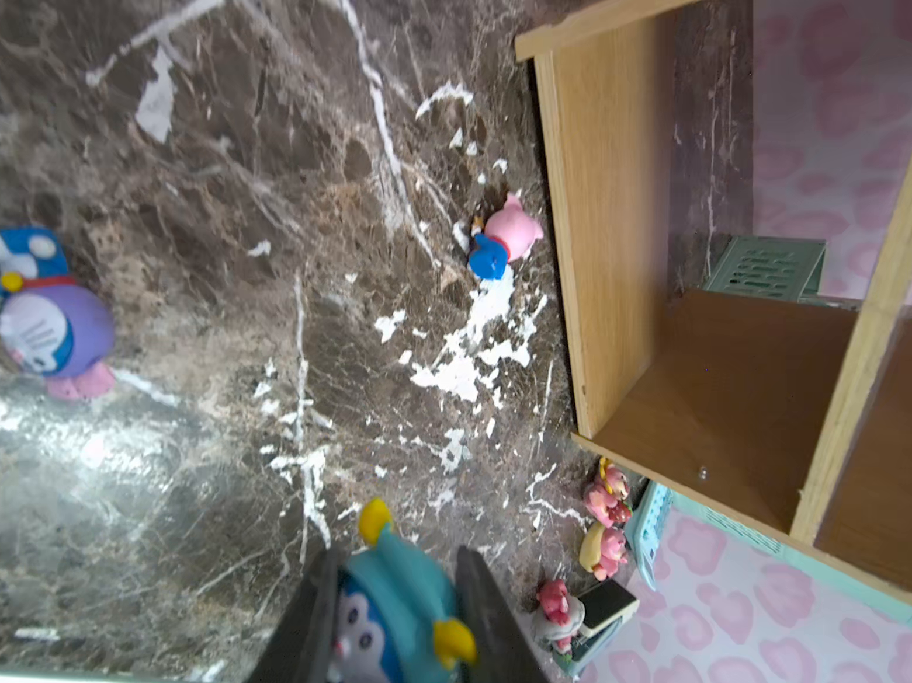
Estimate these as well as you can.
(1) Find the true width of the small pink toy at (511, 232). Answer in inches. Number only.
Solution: 1.1
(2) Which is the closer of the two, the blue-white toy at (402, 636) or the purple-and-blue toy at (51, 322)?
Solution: blue-white toy
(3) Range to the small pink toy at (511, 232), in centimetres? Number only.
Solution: 23.3
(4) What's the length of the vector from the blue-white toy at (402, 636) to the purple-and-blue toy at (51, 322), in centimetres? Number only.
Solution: 12.5
